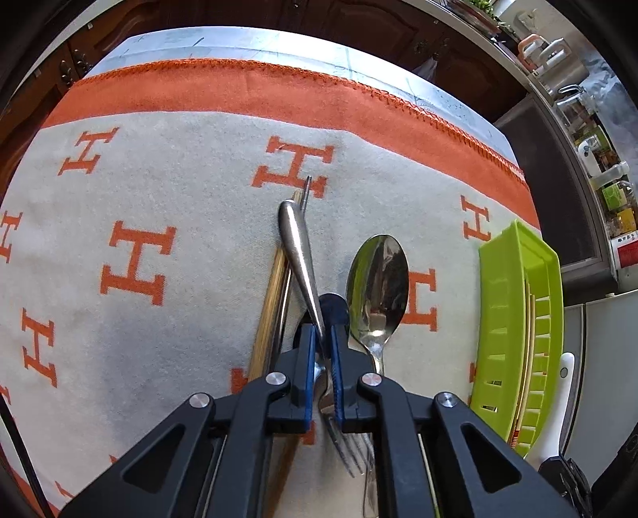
Which is farther from the spot the photo was taken from, the tray at (x=498, y=303) or point (x=369, y=117)? Answer: Point (x=369, y=117).
Which is farther from the spot the photo was taken from, the steel spoon at (x=377, y=279) or point (x=318, y=202)? Answer: Point (x=318, y=202).
Which is farther from the spot the photo was taken from, the steel fork at (x=297, y=243) or point (x=296, y=129)? Answer: Point (x=296, y=129).
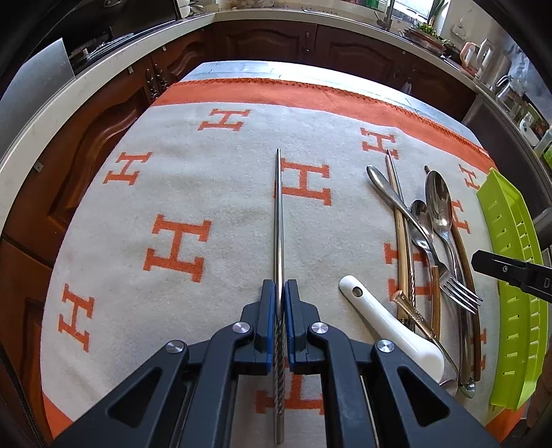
Which is farther from the spot the photo was taken from, the white spoon at (x=386, y=324) or the fork at (x=448, y=276)? Answer: The fork.
Which is farther from the spot the photo was taken from, point (x=394, y=116) or point (x=190, y=234)? Answer: Point (x=394, y=116).
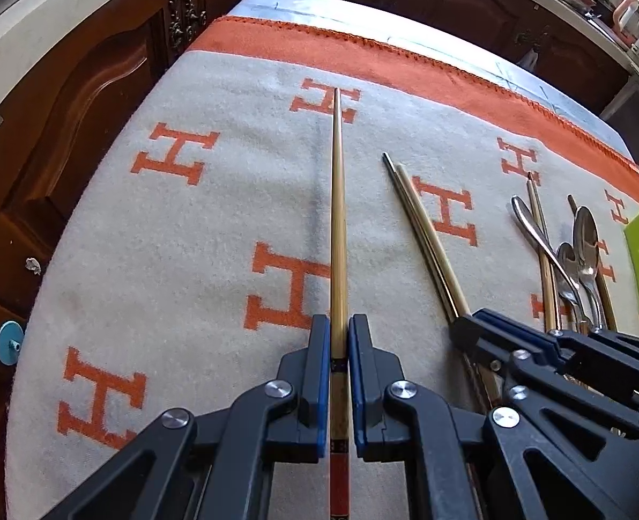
Which is farther from the spot the photo was taken from, point (x=421, y=2) or point (x=111, y=294)? Answer: Point (x=421, y=2).
Which is farther from the spot the photo was taken from, the bamboo chopstick at (x=338, y=212) or point (x=495, y=116)? Answer: Point (x=495, y=116).
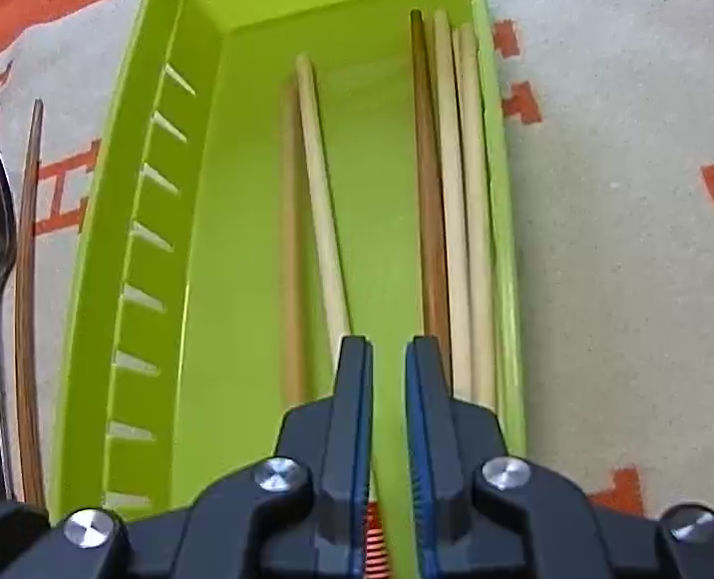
Which is farther from the spot the photo was taken from, the lime green tray at (x=182, y=106) or point (x=439, y=188)? Answer: The lime green tray at (x=182, y=106).
Which is farther from the spot the photo was taken from, point (x=182, y=41) or point (x=489, y=236)? Answer: Point (x=182, y=41).
